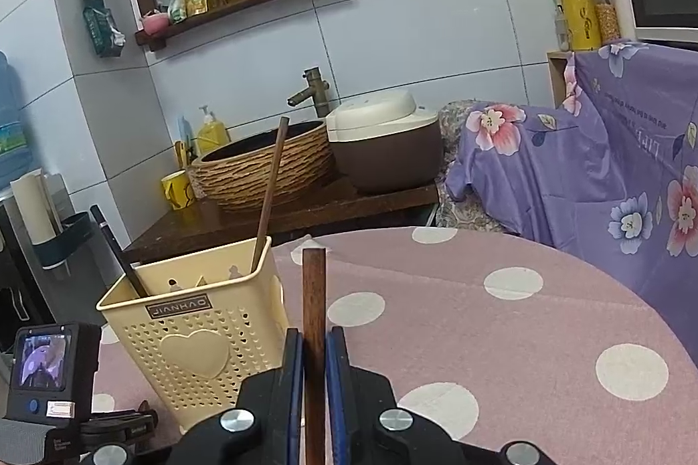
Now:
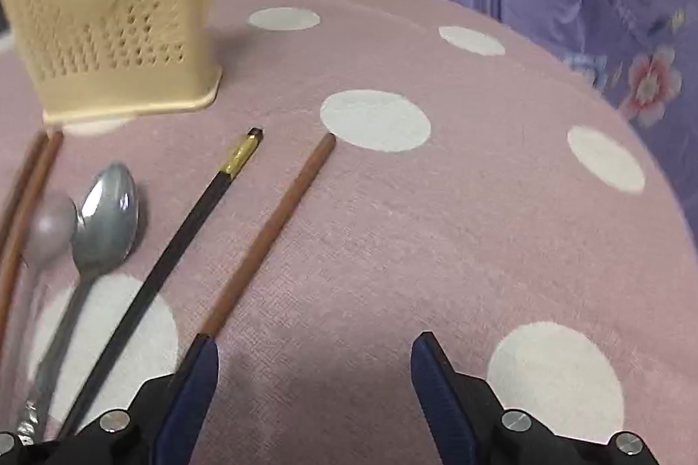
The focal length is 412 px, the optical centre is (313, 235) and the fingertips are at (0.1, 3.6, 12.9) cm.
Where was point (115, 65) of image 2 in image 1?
[233, 401]
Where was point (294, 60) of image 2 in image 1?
[369, 362]
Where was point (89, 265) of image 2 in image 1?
out of view
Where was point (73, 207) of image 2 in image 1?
out of view
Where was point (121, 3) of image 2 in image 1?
[229, 367]
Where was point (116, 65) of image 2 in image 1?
[234, 401]
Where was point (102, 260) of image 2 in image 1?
out of view
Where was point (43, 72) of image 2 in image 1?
[176, 404]
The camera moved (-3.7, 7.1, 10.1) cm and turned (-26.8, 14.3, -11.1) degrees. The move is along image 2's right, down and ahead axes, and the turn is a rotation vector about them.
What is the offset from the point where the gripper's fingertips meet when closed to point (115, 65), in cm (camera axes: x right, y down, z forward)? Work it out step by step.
In image 1: (233, 401)
Lens distortion: too large to triangulate
Depth by eye: about 22.5 cm
Right of the camera: about -12.6 cm
Down from the camera: about -10.8 cm
From the fingertips = (right, down, depth) - fingertips = (-12.6, -10.8, 22.5) - (0.1, 3.6, 12.9) = (-12.7, -14.4, 9.6) cm
Between the fingers? no
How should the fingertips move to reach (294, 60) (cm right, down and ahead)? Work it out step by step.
In image 1: (369, 362)
Lens distortion: too large to triangulate
Depth by eye: about 30.1 cm
Right of the camera: about -1.4 cm
Down from the camera: about -13.7 cm
From the fingertips = (right, down, depth) - fingertips = (-1.4, -13.7, 30.1) - (0.1, 3.6, 12.9) = (-1.5, -17.3, 17.2) cm
Between the fingers? no
